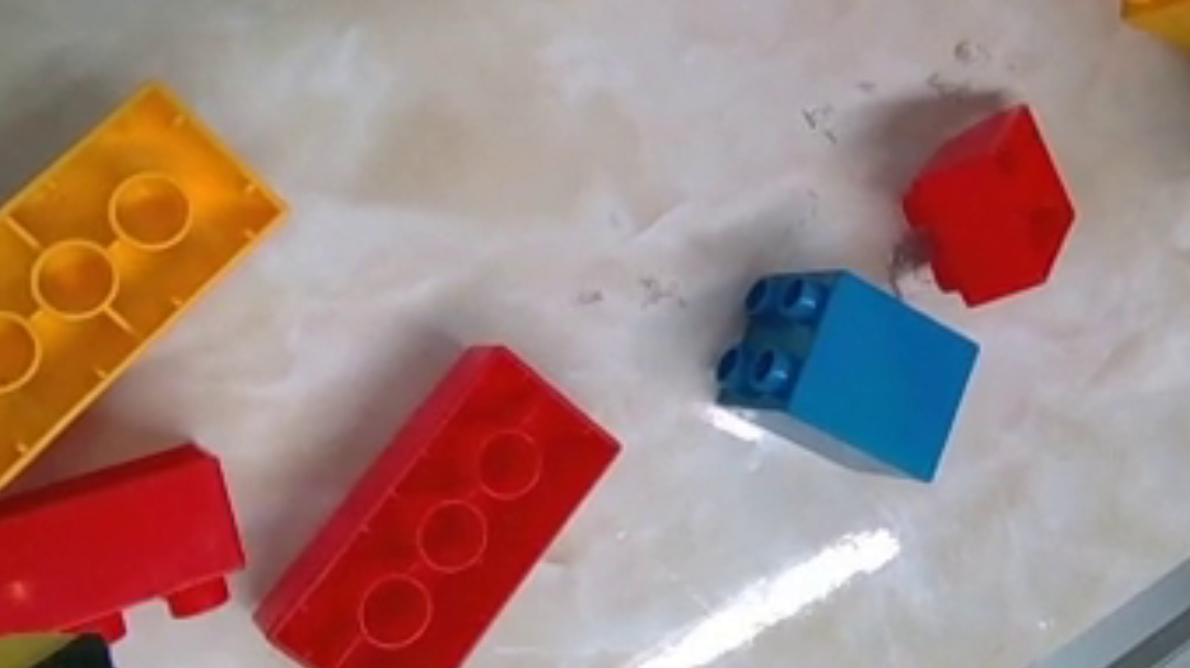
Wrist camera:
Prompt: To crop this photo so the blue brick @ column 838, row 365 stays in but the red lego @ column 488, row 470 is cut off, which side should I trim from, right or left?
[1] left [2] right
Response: [1] left

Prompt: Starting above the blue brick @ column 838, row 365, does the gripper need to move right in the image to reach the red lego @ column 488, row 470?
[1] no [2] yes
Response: [1] no

